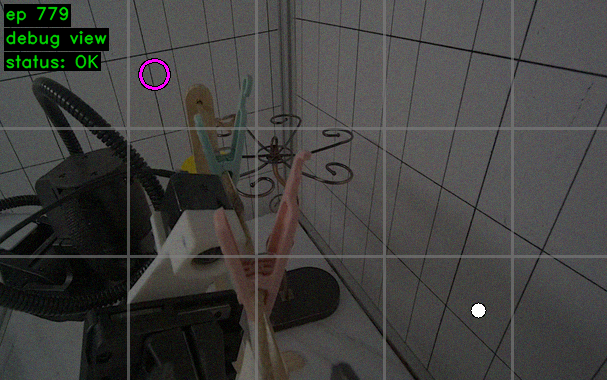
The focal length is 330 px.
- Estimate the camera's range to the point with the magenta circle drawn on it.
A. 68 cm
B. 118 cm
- A. 68 cm
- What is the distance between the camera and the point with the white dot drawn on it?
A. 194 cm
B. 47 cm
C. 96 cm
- B. 47 cm
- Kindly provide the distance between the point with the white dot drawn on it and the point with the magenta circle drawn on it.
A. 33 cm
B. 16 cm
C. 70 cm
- C. 70 cm
